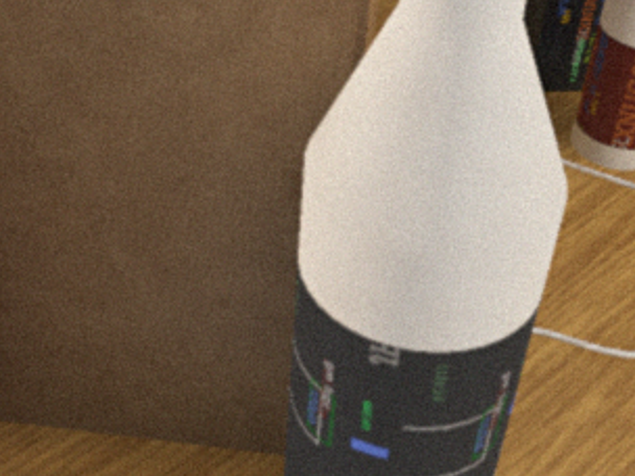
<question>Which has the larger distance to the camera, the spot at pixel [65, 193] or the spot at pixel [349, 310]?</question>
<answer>The spot at pixel [65, 193].</answer>
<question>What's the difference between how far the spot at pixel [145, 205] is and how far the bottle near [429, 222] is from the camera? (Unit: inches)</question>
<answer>3.9 inches.</answer>
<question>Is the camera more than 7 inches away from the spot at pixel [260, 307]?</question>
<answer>Yes.</answer>
